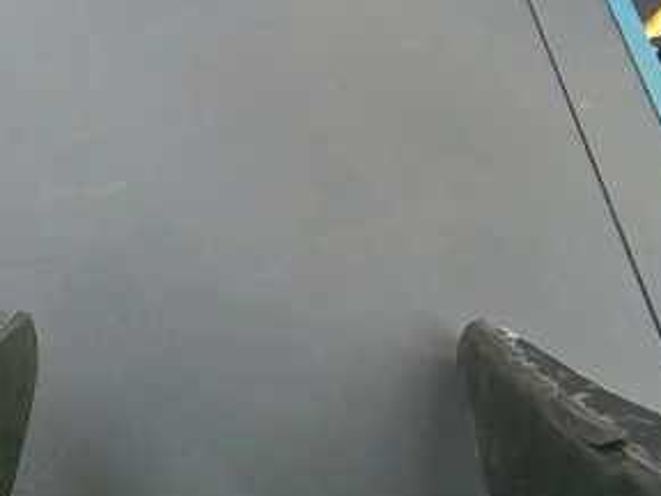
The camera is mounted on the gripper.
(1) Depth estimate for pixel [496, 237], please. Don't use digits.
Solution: seventeen centimetres
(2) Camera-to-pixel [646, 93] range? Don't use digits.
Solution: eighteen centimetres
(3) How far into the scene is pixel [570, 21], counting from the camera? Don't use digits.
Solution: nineteen centimetres
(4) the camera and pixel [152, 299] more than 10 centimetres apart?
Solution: yes
